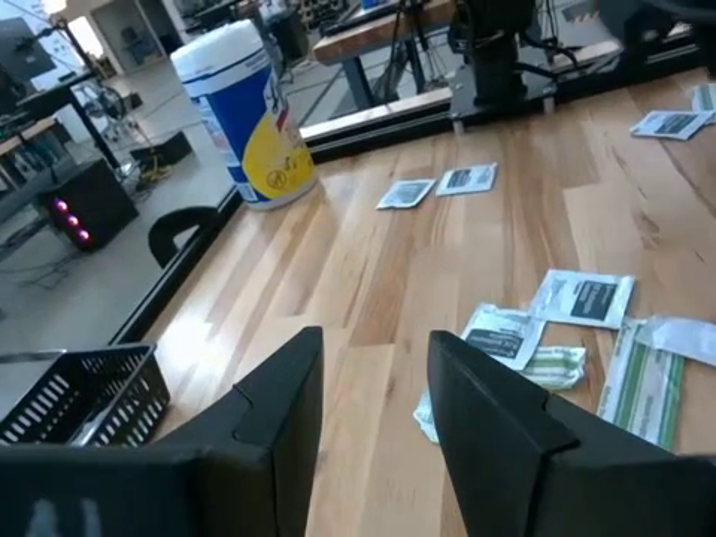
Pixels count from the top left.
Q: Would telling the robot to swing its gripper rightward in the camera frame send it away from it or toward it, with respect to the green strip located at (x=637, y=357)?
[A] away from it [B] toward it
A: B
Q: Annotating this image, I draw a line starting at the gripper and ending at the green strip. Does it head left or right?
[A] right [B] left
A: A
